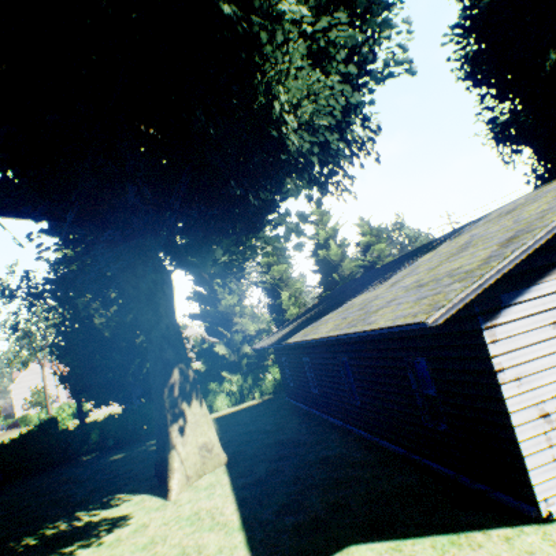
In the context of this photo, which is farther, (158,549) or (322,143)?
(322,143)

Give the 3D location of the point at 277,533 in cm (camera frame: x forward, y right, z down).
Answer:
(906, -1, 532)

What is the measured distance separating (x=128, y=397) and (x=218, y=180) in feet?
88.3

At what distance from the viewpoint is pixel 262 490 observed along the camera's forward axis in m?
11.8

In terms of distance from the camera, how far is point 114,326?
33.9 meters

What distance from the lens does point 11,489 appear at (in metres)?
22.1

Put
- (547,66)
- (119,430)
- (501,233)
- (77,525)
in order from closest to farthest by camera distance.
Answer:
(501,233), (77,525), (547,66), (119,430)

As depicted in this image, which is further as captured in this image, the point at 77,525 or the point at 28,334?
the point at 28,334

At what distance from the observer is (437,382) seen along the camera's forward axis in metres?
9.02

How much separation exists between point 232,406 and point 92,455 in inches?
364

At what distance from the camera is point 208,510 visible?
11507mm

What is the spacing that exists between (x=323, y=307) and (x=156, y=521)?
1132 cm

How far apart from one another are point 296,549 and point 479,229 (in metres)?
8.74

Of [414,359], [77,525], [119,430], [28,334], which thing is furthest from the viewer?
[28,334]

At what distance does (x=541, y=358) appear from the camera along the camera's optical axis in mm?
7356

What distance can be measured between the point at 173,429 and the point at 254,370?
17.4 meters

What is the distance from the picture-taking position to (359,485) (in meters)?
10.4

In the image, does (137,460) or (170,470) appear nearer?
(170,470)

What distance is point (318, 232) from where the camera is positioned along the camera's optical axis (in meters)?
37.3

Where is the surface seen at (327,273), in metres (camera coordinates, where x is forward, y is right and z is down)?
(37.49, 4.28, -0.38)

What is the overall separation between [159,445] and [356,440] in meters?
6.81

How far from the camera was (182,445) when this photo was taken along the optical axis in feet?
47.7

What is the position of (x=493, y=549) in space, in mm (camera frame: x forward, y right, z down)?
(6542, 3245, 4095)
